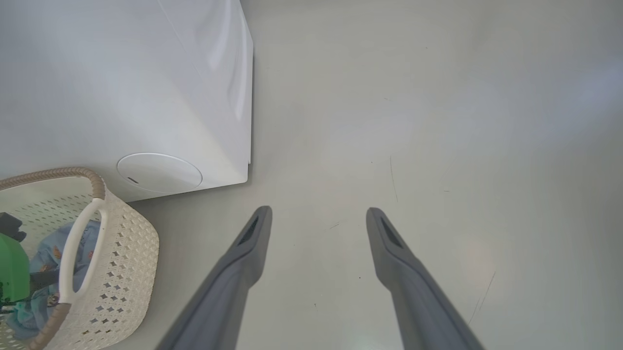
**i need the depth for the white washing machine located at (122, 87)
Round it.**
The depth is 0.21 m.

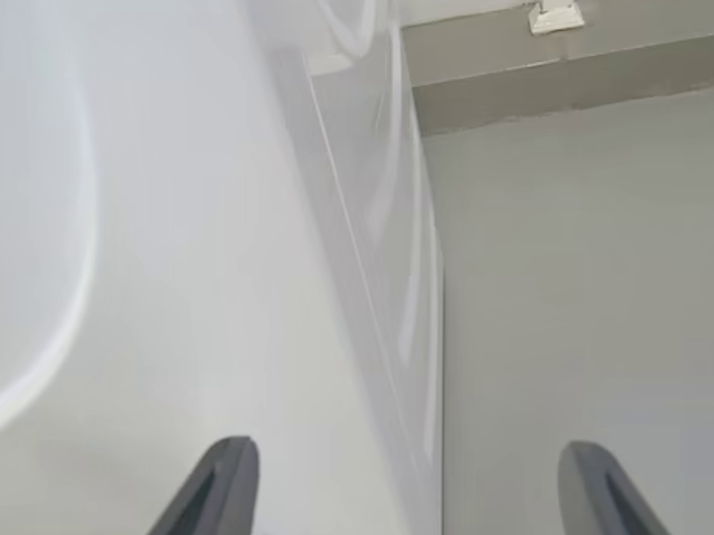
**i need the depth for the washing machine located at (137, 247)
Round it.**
The depth is 0.32 m.

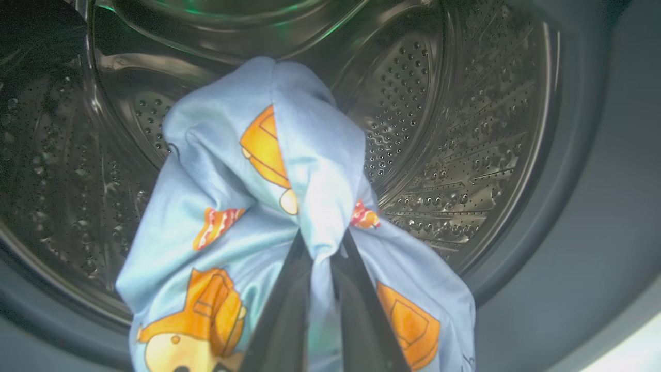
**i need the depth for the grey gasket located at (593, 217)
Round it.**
The depth is 0.10 m.

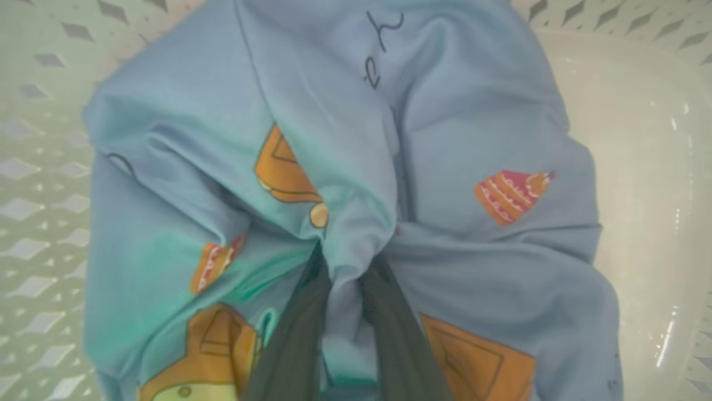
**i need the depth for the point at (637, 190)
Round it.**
The depth is 0.10 m.

